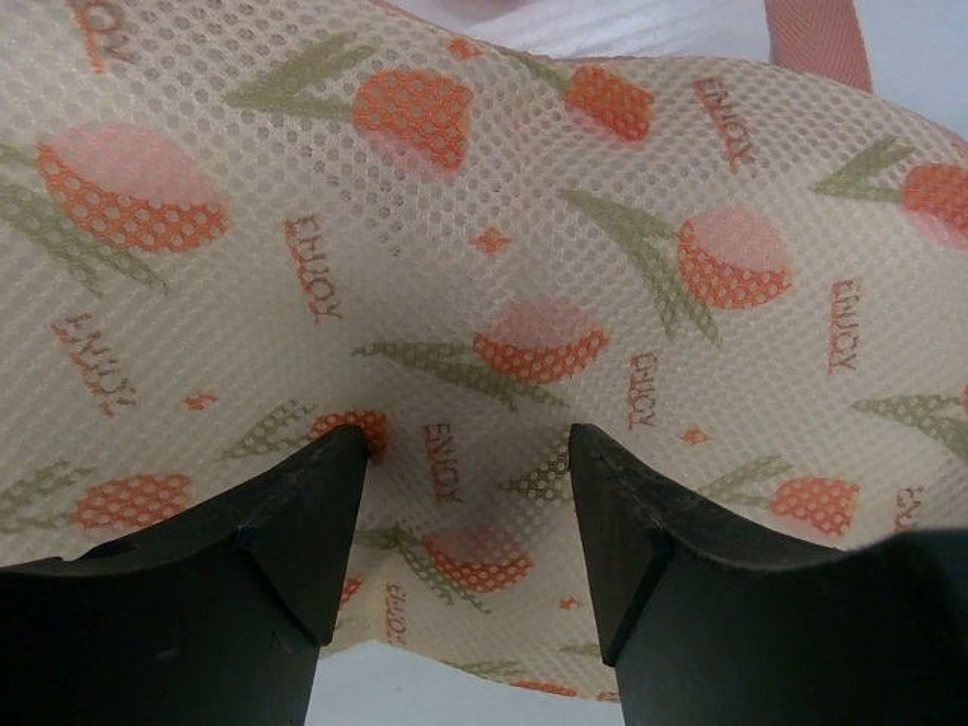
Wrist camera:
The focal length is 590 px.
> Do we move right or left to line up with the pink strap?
right
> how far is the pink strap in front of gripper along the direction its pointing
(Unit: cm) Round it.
9
